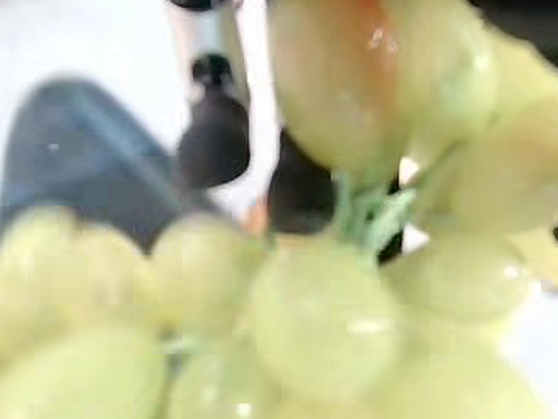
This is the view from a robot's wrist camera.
### The spot at (x=376, y=221) closer than the spot at (x=343, y=314)? True or false?
false

### Guess how far the spot at (x=507, y=232) is from the lens. Reply in plain English.
Close to 3.9 inches.

### Please determine how far apart the spot at (x=500, y=146) and the spot at (x=387, y=119) are. Reply in plain English.
That's roughly 0.9 inches.

### What's the depth to the spot at (x=387, y=119)? Reply in plain English.
3.8 inches, roughly.

### Tell me the distance between the camera and the spot at (x=509, y=314). Reply in plain English.
Somewhere near 4.0 inches.

### How far does the spot at (x=500, y=146) lie from the point of view of this shot? Reply in plain English.
Looks like 3.7 inches.

